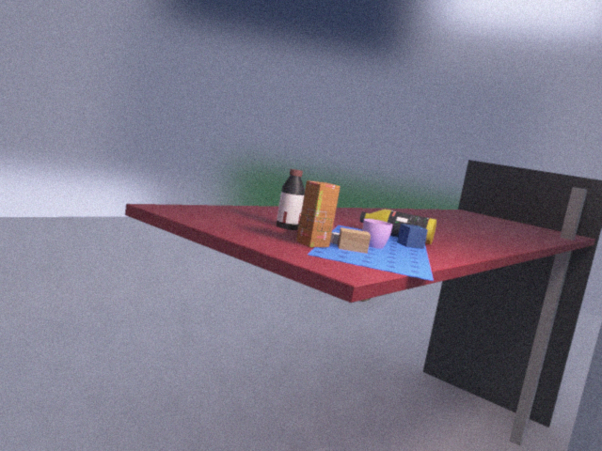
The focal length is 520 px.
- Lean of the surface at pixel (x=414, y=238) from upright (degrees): 0 deg
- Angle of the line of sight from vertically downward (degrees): 81 deg
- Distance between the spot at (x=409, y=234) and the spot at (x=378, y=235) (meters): 0.129 m
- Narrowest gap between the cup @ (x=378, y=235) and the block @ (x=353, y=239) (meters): 0.032 m
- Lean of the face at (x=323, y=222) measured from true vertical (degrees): 0 deg
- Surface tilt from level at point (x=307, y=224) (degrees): 90 deg
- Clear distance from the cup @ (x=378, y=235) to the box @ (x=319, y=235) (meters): 0.115 m
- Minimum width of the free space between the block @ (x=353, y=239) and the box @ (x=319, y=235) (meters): 0.021 m
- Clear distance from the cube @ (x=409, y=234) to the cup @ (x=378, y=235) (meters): 0.075 m
